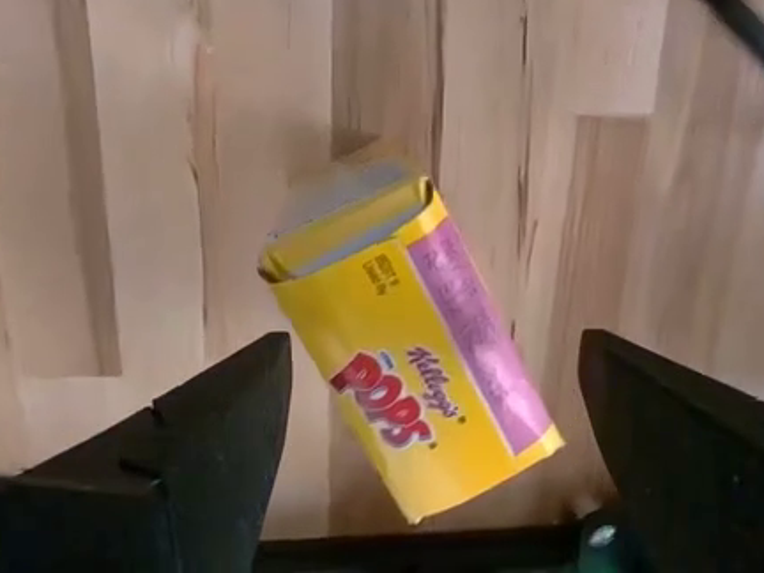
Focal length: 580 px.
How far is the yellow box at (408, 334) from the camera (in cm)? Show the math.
Real size ≈ 3.9 cm
Opposite edges: (328, 380), (485, 291)
Size in the image = √((485 − 328)² + (380 − 291)²) = 180 px
Depth = focal length × real size / size in the image = 580 × 3.9 / 180 = 12.6 cm
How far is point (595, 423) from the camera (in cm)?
10.0
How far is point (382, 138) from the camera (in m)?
0.225
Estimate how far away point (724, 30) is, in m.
0.228
